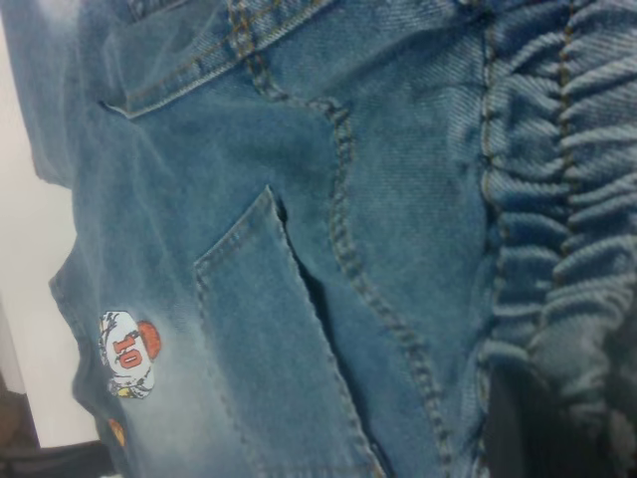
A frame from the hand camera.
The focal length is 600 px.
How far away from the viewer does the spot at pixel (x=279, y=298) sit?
That's 0.251m.

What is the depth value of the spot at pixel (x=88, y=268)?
The spot at pixel (x=88, y=268) sits about 0.455m away.

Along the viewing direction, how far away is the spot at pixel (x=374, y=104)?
The depth is 0.178m.

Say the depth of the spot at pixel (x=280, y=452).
Its depth is about 0.282m.

